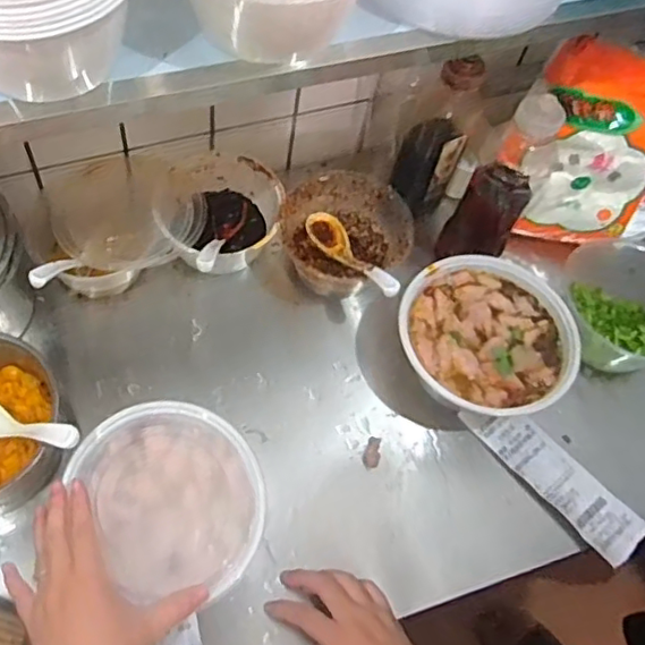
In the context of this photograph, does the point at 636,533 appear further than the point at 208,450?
Yes

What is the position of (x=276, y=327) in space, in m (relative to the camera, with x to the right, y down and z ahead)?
(-0.057, 0.001, 0.735)

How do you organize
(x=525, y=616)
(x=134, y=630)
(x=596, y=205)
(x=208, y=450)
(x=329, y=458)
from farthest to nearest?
(x=525, y=616) > (x=596, y=205) > (x=329, y=458) > (x=208, y=450) > (x=134, y=630)

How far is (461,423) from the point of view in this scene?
707mm

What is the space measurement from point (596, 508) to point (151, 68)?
575mm

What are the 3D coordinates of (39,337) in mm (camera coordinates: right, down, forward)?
(-324, 15, 714)

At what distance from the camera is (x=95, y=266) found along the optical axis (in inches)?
25.67

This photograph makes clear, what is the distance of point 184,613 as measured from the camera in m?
0.501

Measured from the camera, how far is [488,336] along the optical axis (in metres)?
0.688

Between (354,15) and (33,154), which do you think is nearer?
(354,15)

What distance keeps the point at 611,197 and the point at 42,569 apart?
0.689m

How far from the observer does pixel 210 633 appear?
0.582 metres

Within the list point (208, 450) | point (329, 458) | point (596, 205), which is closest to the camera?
point (208, 450)

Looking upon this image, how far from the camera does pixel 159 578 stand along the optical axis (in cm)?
53.1

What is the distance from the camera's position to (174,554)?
54.4 cm

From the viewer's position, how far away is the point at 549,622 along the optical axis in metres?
1.480

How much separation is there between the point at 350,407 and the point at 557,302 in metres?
0.231

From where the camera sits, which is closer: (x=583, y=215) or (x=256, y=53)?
(x=256, y=53)

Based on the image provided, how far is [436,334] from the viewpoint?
26.58 inches

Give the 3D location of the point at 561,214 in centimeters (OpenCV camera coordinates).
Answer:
(26.4, -12.8, 78.9)

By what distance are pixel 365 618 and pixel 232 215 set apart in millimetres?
444

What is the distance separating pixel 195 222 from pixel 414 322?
0.820ft

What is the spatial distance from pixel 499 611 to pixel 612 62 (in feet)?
3.869
